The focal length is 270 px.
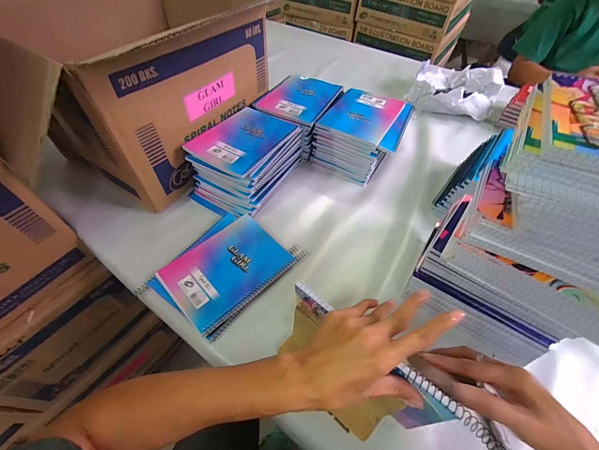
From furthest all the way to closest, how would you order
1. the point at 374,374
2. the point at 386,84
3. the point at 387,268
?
the point at 386,84 → the point at 387,268 → the point at 374,374

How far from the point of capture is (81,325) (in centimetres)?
63.9

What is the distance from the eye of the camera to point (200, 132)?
569mm

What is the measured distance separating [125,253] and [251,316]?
0.268 metres

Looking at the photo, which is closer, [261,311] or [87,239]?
[261,311]

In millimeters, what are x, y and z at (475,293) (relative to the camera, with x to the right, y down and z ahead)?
(266, 103, 406)

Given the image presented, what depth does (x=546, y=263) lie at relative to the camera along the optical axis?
0.296m

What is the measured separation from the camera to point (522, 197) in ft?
0.794

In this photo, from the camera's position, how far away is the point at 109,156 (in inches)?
18.96

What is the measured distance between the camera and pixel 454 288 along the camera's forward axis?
421mm

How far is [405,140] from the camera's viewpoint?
0.772 m

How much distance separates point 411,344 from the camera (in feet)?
0.782

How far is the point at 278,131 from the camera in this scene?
0.579m

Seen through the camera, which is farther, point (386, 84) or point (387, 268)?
point (386, 84)

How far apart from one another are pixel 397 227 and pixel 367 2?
1.227 metres

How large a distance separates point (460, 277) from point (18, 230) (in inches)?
29.18

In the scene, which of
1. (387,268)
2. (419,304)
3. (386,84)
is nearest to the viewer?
(419,304)

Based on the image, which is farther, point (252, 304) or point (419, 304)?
point (252, 304)

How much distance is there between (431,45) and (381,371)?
56.57 inches

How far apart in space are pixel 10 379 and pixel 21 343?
0.311 ft

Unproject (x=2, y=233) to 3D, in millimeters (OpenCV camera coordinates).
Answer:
(-501, 15, 452)

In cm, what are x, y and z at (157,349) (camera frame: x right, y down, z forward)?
(-50.4, 44.0, 94.9)

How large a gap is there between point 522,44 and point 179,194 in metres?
1.369
